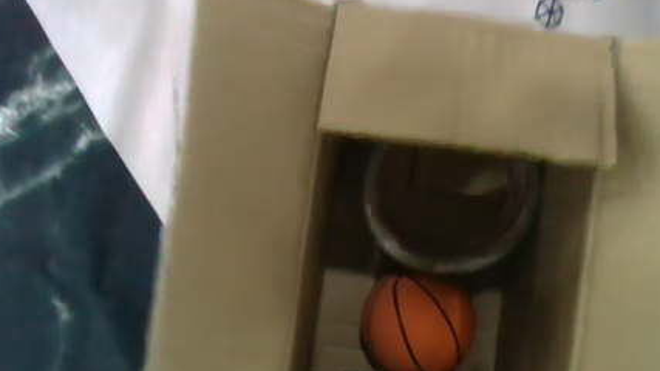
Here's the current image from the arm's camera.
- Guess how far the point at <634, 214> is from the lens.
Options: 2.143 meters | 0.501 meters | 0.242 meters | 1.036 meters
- 0.242 meters
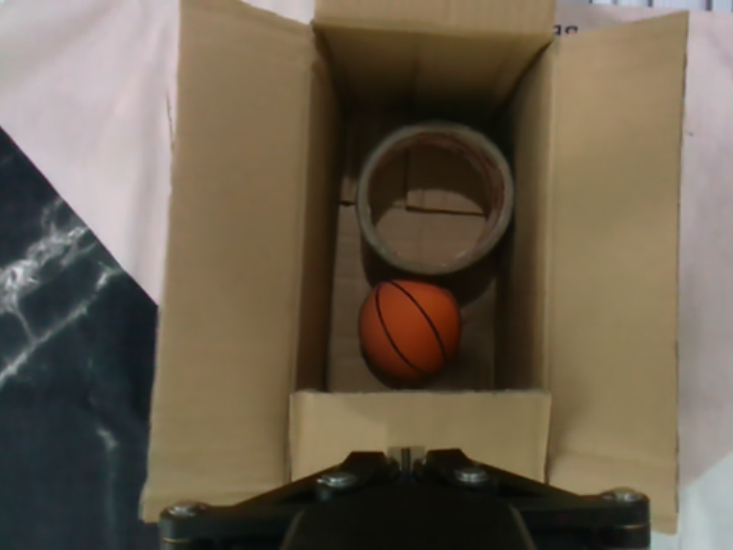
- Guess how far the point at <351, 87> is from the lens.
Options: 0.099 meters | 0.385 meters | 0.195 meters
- 0.385 meters
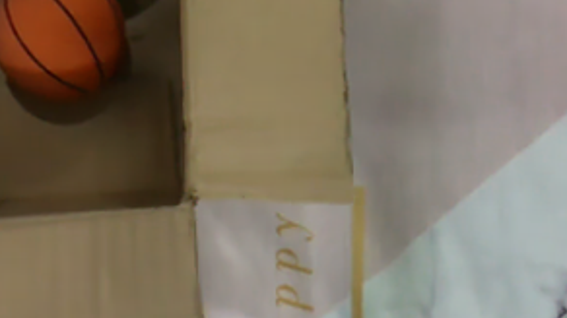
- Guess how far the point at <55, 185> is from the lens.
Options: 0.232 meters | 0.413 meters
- 0.413 meters
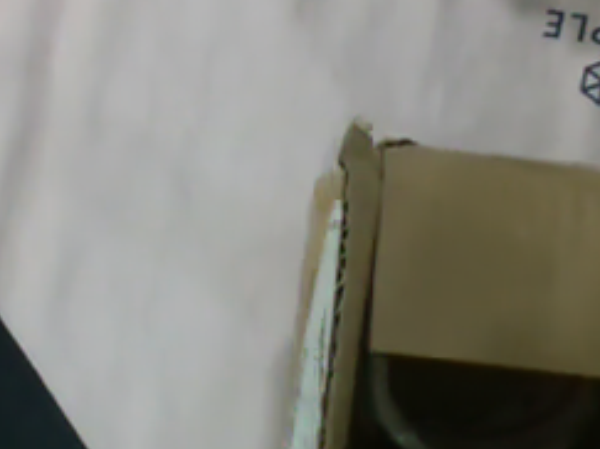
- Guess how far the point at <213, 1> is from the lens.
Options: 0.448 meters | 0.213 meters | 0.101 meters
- 0.448 meters
